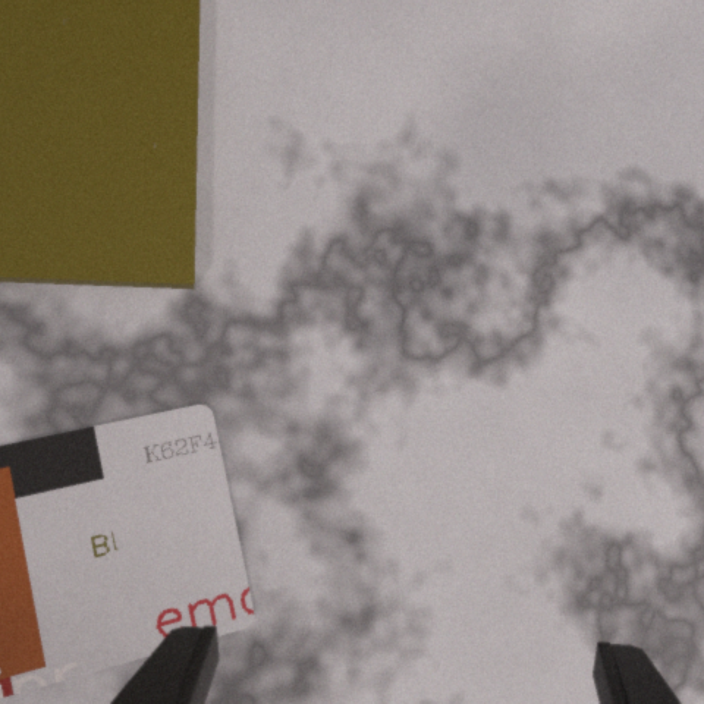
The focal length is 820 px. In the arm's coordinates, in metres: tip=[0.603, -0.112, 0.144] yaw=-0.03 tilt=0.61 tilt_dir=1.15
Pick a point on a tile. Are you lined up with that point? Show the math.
Tile: pixel (5, 141)
Where the gripper would land if lowered straight down: (337, 592)
Offset right in the picture ≈ -0.084 m
Offset up in the picture ≈ 0.102 m
Picture right, in the arm's axes = (cos(yaw), sin(yaw)) = (cos(-0.03), sin(-0.03)) = (1.000, -0.030)
Picture up, in the arm's axes = (-sin(yaw), cos(yaw)) = (0.030, 1.000)
Move = offset right * picture right + offset up * picture up = -0.084 * (1.000, -0.030) + 0.102 * (0.030, 1.000) = (-0.081, 0.105) m
Target = tip + move = (0.603, -0.112) + (-0.081, 0.105) = (0.522, -0.007) m
Length of the move = sqrt((-0.081)^2 + 0.105^2) = 0.133 m
Lined up (within 0.02 m)? 0.133 >= 0.02, so no
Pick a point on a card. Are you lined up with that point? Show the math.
Card: pixel (27, 561)
Where the gripper would land if lowered straight down: (337, 592)
Offset right in the picture ≈ -0.070 m
Offset up in the picture ≈ 0.007 m
Picture right, in the arm's axes = (cos(yaw), sin(yaw)) = (cos(-0.03), sin(-0.03)) = (1.000, -0.030)
Picture up, in the arm's axes = (-sin(yaw), cos(yaw)) = (0.030, 1.000)
Move = offset right * picture right + offset up * picture up = -0.070 * (1.000, -0.030) + 0.007 * (0.030, 1.000) = (-0.070, 0.009) m
Target = tip + move = (0.603, -0.112) + (-0.070, 0.009) = (0.533, -0.103) m
Length of the move = sqrt((-0.070)^2 + 0.009^2) = 0.071 m
Lined up (within 0.02 m)? 0.071 >= 0.02, so no
